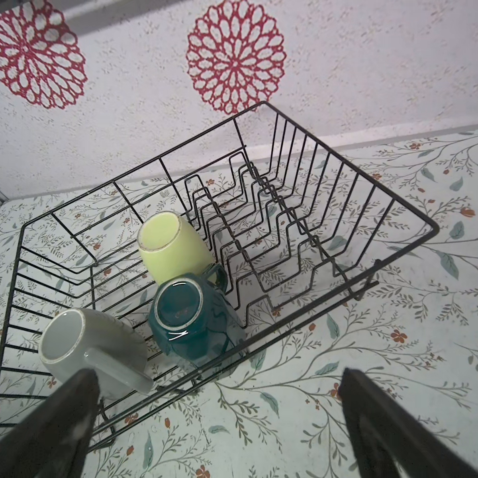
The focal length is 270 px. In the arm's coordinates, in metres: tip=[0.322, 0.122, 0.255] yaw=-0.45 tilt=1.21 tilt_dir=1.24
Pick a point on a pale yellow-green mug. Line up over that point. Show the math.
Pale yellow-green mug: at (174, 251)
Spot straight below the gripper: (290, 448)
Gap right in the image: about -0.088 m
Gap up in the image: about 0.161 m
Image right, in the arm's axes = (cos(yaw), sin(yaw)) = (cos(-0.45), sin(-0.45)) = (0.900, -0.435)
Image up, in the arm's axes = (-sin(yaw), cos(yaw)) = (0.435, 0.900)
Move = gap right * image right + gap up * image up = -0.088 * (0.900, -0.435) + 0.161 * (0.435, 0.900) = (-0.009, 0.183) m
Target = tip + move = (0.322, 0.122) + (-0.009, 0.183) = (0.313, 0.305) m
Distance to move = sqrt((-0.009)^2 + 0.183^2) = 0.183 m
Lined up before moving (within 0.02 m)? 0.183 >= 0.02, so no
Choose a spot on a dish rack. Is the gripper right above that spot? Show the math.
Dish rack: at (301, 224)
Spot straight below the gripper: (290, 448)
Gap right in the image: about 0.064 m
Gap up in the image: about 0.247 m
Image right, in the arm's axes = (cos(yaw), sin(yaw)) = (cos(-0.45), sin(-0.45)) = (0.900, -0.435)
Image up, in the arm's axes = (-sin(yaw), cos(yaw)) = (0.435, 0.900)
Move = gap right * image right + gap up * image up = 0.064 * (0.900, -0.435) + 0.247 * (0.435, 0.900) = (0.165, 0.194) m
Target = tip + move = (0.322, 0.122) + (0.165, 0.194) = (0.487, 0.316) m
Distance to move = sqrt(0.165^2 + 0.194^2) = 0.255 m
Lined up (within 0.02 m)? 0.255 >= 0.02, so no
